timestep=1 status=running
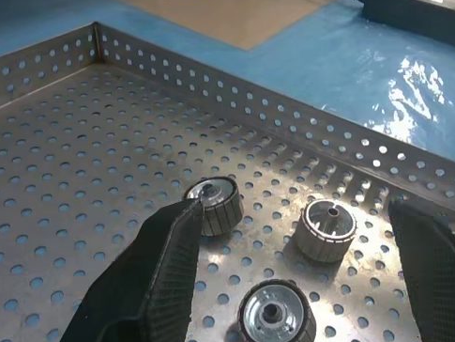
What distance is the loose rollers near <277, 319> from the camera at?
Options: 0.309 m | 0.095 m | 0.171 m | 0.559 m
0.171 m
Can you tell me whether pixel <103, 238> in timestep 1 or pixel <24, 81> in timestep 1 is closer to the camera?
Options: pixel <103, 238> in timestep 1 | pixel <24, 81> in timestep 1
pixel <103, 238> in timestep 1
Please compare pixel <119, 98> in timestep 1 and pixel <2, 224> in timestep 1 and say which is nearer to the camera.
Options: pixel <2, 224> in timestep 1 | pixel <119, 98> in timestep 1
pixel <2, 224> in timestep 1
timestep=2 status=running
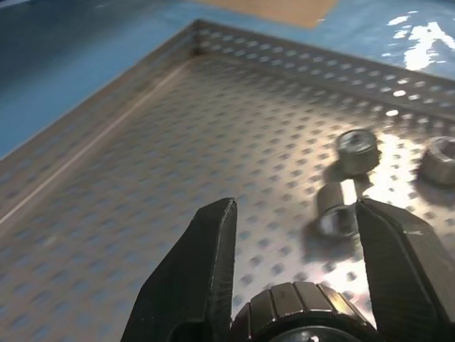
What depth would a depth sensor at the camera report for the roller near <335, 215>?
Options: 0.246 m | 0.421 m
0.246 m
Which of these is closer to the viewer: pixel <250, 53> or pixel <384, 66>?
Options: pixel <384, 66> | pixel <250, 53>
pixel <384, 66>
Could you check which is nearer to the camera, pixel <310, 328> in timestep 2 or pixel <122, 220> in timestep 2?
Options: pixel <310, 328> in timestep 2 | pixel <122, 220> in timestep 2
pixel <310, 328> in timestep 2
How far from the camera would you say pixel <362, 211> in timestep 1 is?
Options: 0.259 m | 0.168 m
0.259 m
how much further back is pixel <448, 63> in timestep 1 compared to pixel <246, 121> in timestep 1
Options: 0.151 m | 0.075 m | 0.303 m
0.151 m
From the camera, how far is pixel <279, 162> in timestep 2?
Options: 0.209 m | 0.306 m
0.306 m
